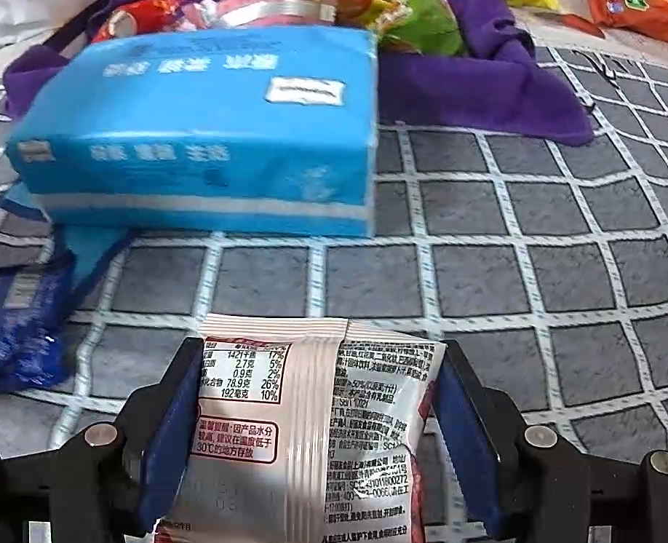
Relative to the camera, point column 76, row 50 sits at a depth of 0.28m.
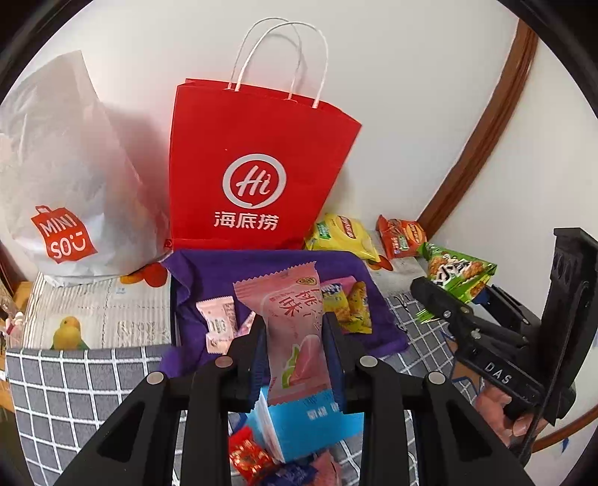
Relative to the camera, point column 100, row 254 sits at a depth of 0.22m.
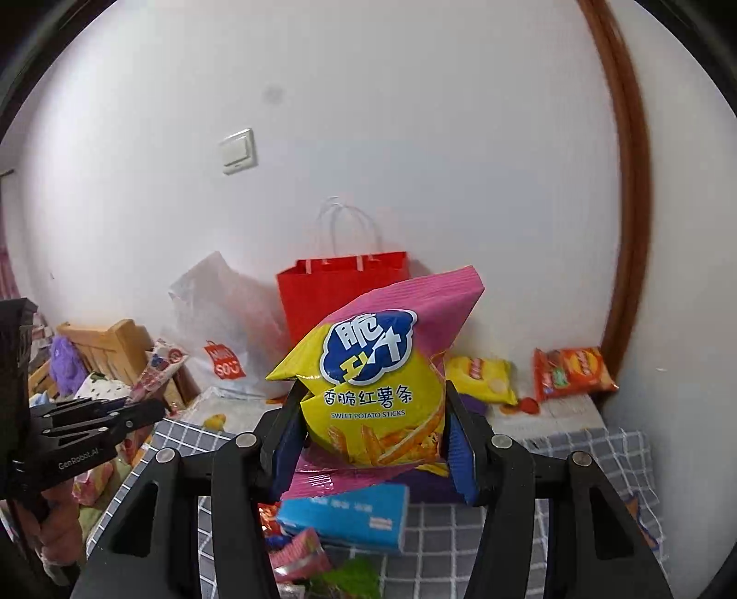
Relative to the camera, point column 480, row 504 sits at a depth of 0.06m.
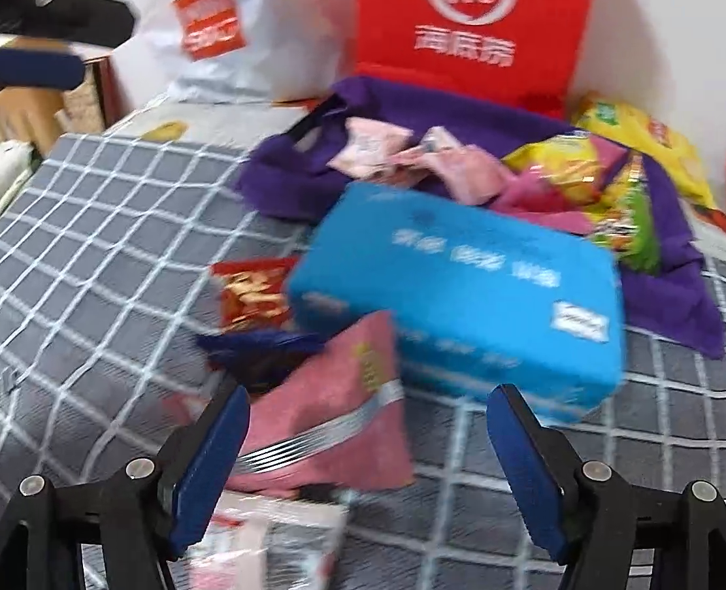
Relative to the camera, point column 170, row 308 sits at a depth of 0.23m.
